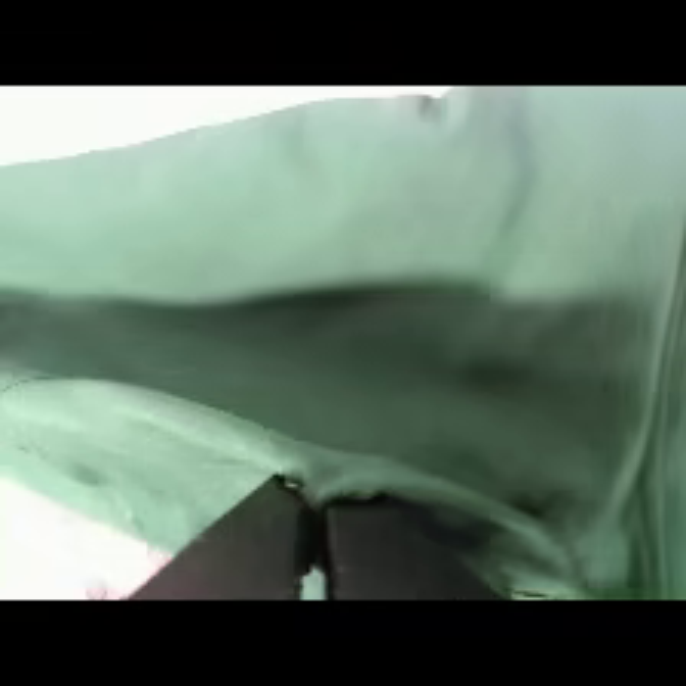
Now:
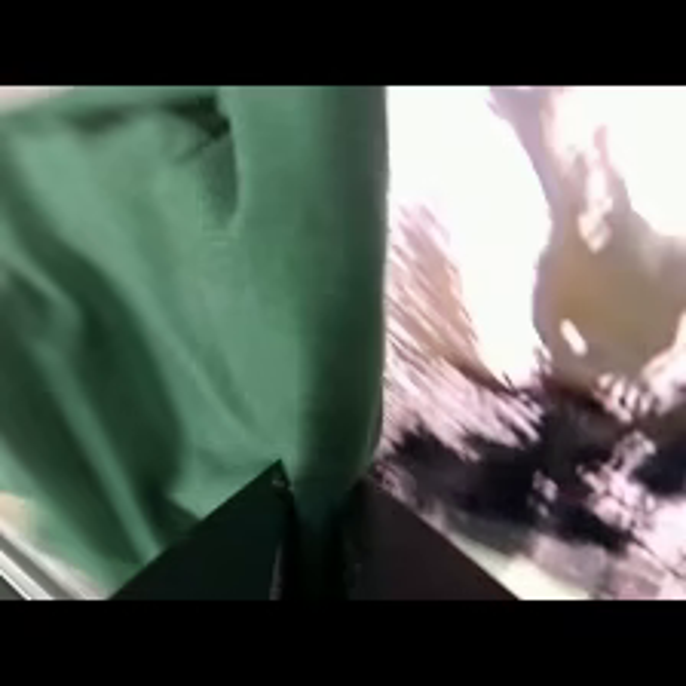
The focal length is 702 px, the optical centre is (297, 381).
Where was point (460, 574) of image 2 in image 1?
on the gripper
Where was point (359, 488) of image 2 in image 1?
on the gripper
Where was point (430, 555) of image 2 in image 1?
on the gripper
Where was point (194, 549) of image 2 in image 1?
on the gripper
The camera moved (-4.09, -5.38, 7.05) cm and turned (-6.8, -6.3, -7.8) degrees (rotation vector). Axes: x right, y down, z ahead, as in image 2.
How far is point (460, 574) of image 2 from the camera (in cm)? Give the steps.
Match in image 1: it moves with the camera, so can't triangulate
Estimated depth ≈ 10.6 cm
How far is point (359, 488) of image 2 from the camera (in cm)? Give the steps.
Match in image 1: it moves with the camera, so can't triangulate
Estimated depth ≈ 14.2 cm
